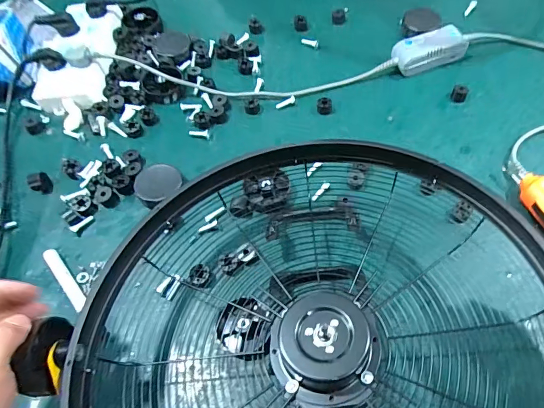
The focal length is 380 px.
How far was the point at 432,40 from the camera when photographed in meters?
0.630

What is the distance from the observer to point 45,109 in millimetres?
673

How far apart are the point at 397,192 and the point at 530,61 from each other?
361mm

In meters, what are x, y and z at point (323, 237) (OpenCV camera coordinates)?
(0.073, 0.048, 0.509)

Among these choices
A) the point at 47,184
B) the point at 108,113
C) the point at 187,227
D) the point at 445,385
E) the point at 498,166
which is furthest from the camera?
the point at 108,113

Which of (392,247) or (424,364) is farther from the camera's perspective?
(392,247)

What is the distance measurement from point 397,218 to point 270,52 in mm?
387

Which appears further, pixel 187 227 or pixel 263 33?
pixel 263 33

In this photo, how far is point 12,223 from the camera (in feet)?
1.861

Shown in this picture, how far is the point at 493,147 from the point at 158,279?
0.498m

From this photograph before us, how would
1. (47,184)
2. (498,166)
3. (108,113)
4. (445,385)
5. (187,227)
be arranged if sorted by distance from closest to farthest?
(445,385), (187,227), (498,166), (47,184), (108,113)

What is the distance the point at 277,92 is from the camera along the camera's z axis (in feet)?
2.164

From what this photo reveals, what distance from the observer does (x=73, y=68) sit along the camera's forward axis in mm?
680

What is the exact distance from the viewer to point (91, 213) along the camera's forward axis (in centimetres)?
56.5

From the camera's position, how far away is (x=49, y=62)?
671 millimetres

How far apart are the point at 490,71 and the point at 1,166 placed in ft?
2.583

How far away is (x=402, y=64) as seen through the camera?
639 mm

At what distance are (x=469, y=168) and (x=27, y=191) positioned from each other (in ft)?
2.096

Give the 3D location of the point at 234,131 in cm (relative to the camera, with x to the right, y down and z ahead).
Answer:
(-5.5, -11.1, 63.2)

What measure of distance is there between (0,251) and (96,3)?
454 millimetres

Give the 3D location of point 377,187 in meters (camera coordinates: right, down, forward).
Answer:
(0.153, -0.022, 0.534)

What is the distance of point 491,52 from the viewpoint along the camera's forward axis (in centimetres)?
64.9
